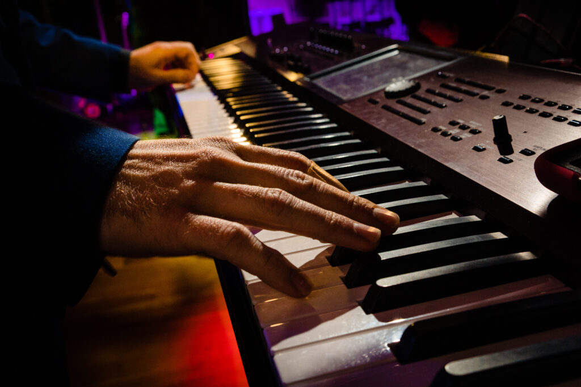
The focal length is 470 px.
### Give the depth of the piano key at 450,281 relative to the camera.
232 millimetres

